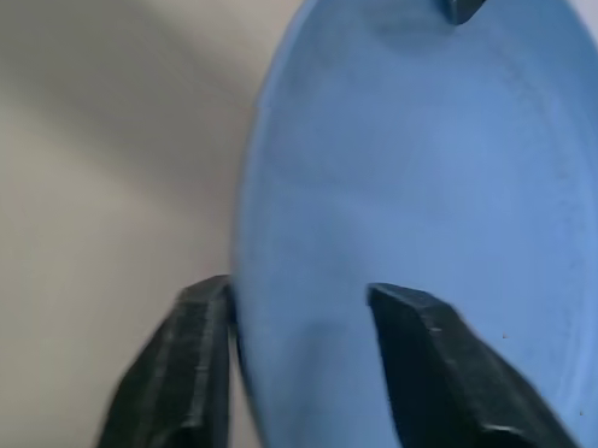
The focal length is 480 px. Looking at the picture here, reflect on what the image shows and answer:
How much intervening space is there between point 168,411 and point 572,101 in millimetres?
185

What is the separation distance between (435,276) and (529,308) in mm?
55

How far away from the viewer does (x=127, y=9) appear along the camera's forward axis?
187 millimetres

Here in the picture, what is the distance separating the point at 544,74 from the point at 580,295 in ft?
0.28

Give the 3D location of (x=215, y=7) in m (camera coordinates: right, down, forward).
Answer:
(-0.041, -0.105, 0.231)

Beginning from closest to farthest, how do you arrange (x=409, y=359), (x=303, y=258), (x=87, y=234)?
(x=409, y=359), (x=303, y=258), (x=87, y=234)

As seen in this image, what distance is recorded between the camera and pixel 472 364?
70mm

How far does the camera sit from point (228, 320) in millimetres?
80

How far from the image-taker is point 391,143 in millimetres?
135

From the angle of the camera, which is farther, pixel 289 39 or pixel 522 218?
pixel 522 218

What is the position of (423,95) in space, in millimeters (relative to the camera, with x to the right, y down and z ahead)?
(37, -38, 144)

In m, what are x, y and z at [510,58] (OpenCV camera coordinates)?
(0.071, -0.056, 0.167)

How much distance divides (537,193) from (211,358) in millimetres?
155

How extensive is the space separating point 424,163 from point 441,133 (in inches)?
0.52

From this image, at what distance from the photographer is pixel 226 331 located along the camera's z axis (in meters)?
0.08

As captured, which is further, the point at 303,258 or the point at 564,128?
the point at 564,128

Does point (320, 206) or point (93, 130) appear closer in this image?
point (320, 206)

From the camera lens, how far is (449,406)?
68 millimetres

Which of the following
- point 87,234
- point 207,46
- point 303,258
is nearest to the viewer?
point 303,258

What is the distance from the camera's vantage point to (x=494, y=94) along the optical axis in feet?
0.55

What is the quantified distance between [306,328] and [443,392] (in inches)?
1.62

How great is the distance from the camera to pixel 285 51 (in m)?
0.11

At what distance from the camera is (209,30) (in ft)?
0.74
